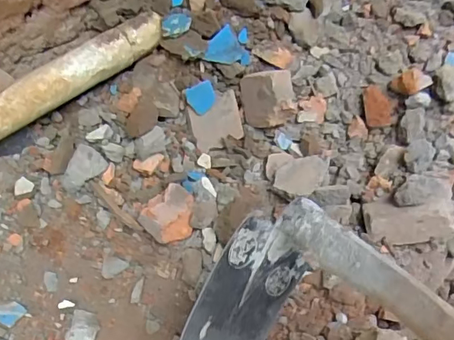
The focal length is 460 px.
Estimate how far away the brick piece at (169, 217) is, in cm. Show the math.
Edge pixels: (150, 236), (192, 194)
Real size: about 11.3 cm
Size in pixels = sqrt((192 - 150)^2 + (236 - 194)^2) = 59 px
Depth = focal length * real size / size in pixels = 460 * 11.3 / 59 = 88.1 cm
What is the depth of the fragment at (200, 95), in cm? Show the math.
Edge pixels: (193, 85), (206, 112)
Real size: about 6.1 cm
Size in pixels = sqrt((206 - 193)^2 + (112 - 85)^2) = 30 px
Depth = focal length * real size / size in pixels = 460 * 6.1 / 30 = 93.5 cm
